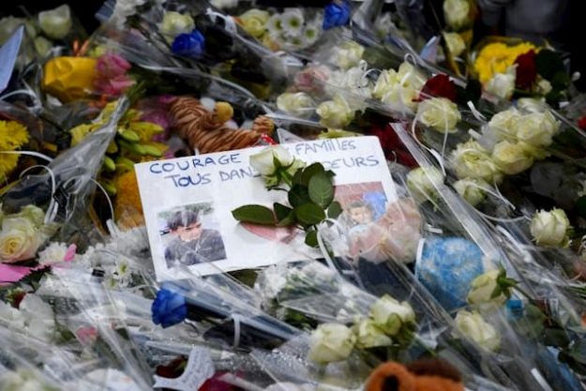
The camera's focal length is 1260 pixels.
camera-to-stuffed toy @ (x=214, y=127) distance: 5.5 ft
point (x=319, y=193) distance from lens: 4.8 ft
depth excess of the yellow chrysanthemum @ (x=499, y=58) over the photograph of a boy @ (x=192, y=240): 1.2 ft
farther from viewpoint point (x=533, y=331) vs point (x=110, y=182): point (x=110, y=182)
